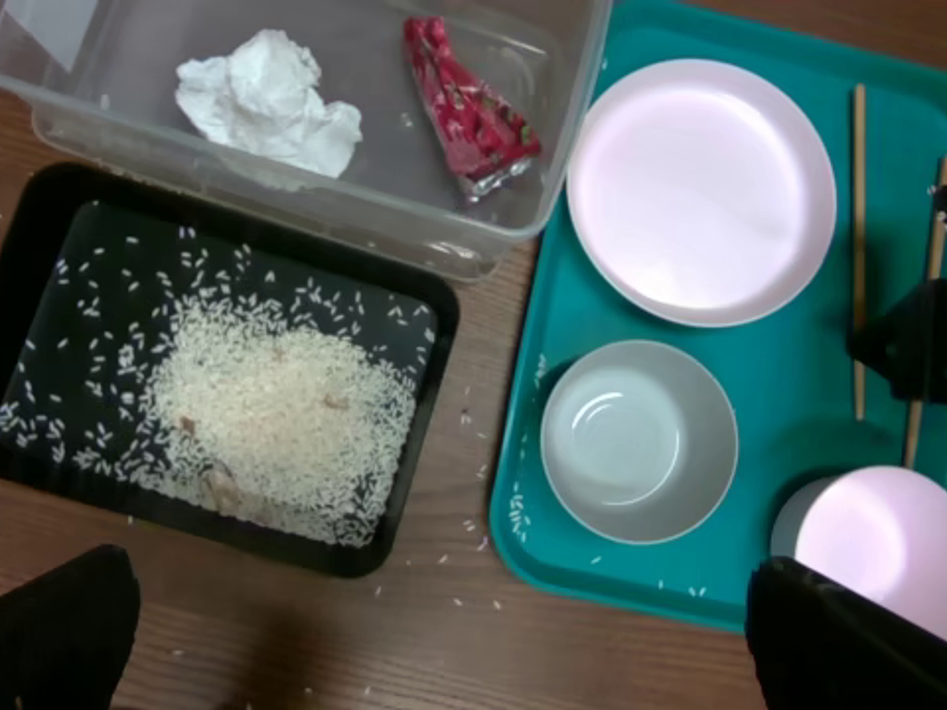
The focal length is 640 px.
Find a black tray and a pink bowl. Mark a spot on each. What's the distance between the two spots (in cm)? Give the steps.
Black tray: at (77, 200), depth ≈ 40.3 cm
Pink bowl: at (871, 525), depth ≈ 42.1 cm
Difference across the image ≈ 55.7 cm
Depth difference = 42.1 − 40.3 = 1.8 cm
Distance = √(difference across the image² + depth difference²) = √(55.7² + 1.8²) = 55.7 cm
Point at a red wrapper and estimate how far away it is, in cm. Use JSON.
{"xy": [490, 141], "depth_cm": 40.3}
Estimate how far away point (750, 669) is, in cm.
41.8
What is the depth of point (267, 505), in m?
0.399
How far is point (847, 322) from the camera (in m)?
0.445
